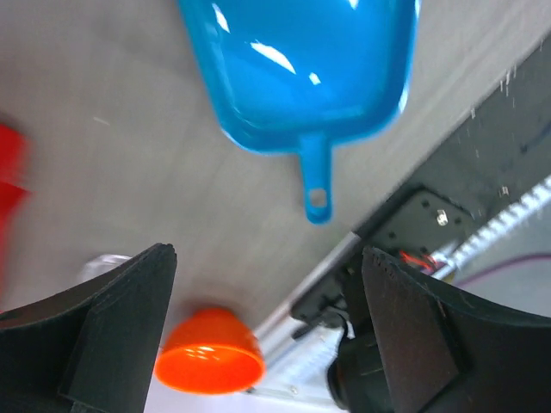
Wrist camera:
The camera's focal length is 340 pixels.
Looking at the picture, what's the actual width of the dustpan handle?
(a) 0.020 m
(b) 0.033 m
a
